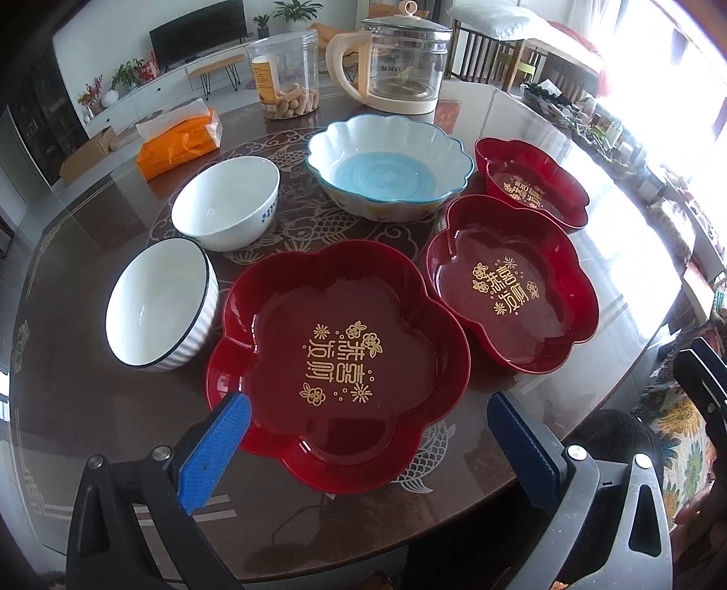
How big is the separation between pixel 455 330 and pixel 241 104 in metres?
2.22

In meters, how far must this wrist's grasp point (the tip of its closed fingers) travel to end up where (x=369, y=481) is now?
0.07

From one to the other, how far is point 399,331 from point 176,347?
0.548ft

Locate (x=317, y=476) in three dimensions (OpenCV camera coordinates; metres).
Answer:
(-0.032, 0.104, 0.153)

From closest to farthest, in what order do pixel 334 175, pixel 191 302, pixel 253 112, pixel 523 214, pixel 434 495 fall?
pixel 434 495, pixel 191 302, pixel 523 214, pixel 334 175, pixel 253 112

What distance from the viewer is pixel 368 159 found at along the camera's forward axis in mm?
312

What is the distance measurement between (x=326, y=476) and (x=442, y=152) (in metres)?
0.35

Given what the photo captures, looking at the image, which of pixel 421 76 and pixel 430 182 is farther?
pixel 421 76

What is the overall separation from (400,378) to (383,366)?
0.02m

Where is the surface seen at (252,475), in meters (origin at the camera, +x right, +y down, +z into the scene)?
(-0.089, 0.126, 0.175)

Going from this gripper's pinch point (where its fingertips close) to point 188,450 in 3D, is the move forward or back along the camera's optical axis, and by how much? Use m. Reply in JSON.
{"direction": "back", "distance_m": 0.065}

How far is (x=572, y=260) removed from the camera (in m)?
0.23

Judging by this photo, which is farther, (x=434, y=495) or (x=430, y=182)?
(x=430, y=182)

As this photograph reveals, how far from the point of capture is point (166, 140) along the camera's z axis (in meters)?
0.29

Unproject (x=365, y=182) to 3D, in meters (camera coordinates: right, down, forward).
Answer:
(-0.002, -0.146, 0.292)

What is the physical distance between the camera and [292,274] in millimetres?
220

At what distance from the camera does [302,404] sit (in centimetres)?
19.6

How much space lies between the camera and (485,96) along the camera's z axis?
491 mm

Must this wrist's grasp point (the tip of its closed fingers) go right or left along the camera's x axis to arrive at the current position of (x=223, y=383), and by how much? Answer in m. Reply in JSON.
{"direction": "left", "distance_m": 0.103}

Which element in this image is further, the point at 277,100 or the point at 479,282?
the point at 277,100

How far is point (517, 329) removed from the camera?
0.749 ft

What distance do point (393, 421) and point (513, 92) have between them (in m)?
2.20

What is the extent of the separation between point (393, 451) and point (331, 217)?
0.23 m

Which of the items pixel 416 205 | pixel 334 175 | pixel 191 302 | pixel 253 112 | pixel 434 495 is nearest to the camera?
pixel 434 495

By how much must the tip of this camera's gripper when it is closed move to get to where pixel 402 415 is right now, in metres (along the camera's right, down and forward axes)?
(0.025, 0.040, 0.062)

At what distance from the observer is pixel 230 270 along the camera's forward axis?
250 millimetres

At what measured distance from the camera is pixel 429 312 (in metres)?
0.20
